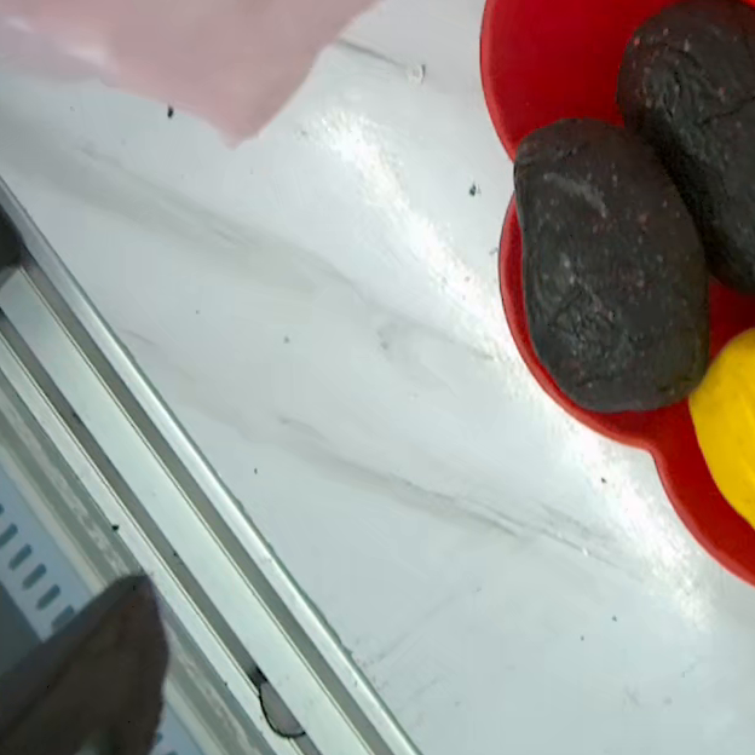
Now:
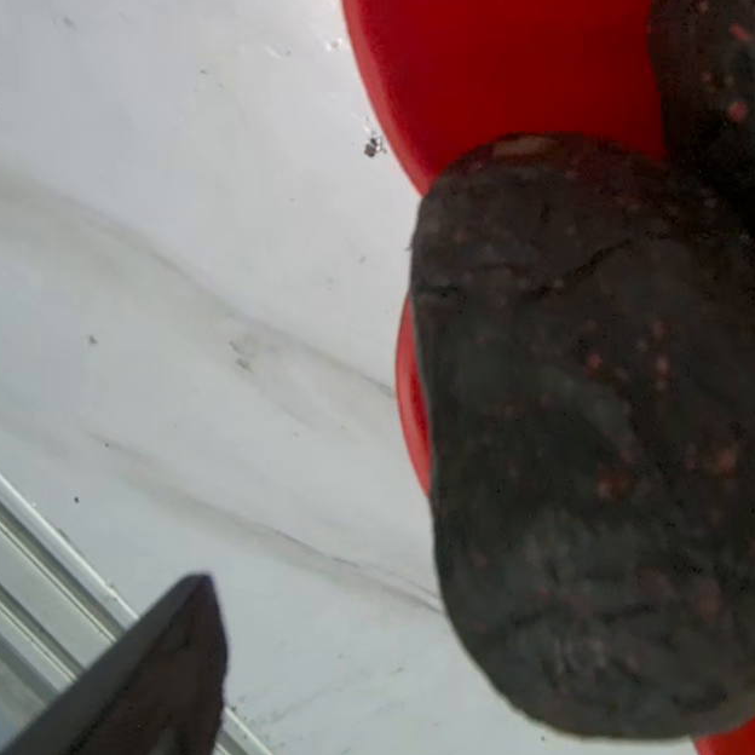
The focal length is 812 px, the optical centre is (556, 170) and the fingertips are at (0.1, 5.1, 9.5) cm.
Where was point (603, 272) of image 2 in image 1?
[593, 146]
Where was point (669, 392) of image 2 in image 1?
[619, 187]
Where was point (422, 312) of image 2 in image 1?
[518, 184]
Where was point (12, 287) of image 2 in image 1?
[239, 308]
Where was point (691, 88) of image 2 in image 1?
[632, 99]
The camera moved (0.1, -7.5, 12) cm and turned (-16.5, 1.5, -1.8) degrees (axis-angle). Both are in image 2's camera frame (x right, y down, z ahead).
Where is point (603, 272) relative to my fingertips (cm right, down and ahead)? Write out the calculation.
Same point in image 1: (593, 146)
Lens distortion: small
Corrected for the turn = (593, 146) rotated by (16.5, -1.5, 1.8) degrees = (578, -96)
Disparity in y = -96 - 272 = -368 px
Pixels from centre = -96 - 170 = -266 px
Depth = (focal length * move down - pixels from centre * move ahead) / disparity = (812 * (-7.5) - (-266) * 12) / (-368) = (-6090 - (-3192)) / (-368) = -2898 / (-368) = 7.9 cm
Right of the camera = (x - centre x) * depth / focal length = (603 - 556) * 7.9 / 812 = 0.5 cm
Down from the camera = (y - centre y) * depth / focal length = (272 - 170) * 7.9 / 812 = 1.0 cm
Offset = (right, down, depth) - fingertips = (0.5, 1.0, 7.9) - (0.1, 5.1, 9.5) = (0.4, -4.1, -1.6) cm
Would the fingertips close on that exact spot? no
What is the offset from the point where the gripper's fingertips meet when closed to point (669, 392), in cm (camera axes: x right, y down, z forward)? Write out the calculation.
Same point in image 1: (619, 187)
Lens distortion: small
Corrected for the turn = (619, 187) rotated by (16.5, -1.5, 1.8) degrees = (603, -50)
Disparity in y = -50 - 392 = -442 px
Pixels from centre = -50 - 170 = -220 px
Depth = (focal length * move down - pixels from centre * move ahead) / disparity = (812 * (-7.5) - (-220) * 12) / (-442) = (-6090 - (-2640)) / (-442) = -3450 / (-442) = 7.8 cm
Right of the camera = (x - centre x) * depth / focal length = (669 - 556) * 7.8 / 812 = 1.1 cm
Down from the camera = (y - centre y) * depth / focal length = (392 - 170) * 7.8 / 812 = 2.1 cm
Offset = (right, down, depth) - fingertips = (1.1, 2.1, 7.8) - (0.1, 5.1, 9.5) = (1.0, -3.0, -1.7) cm
Would the fingertips close on that exact spot? no
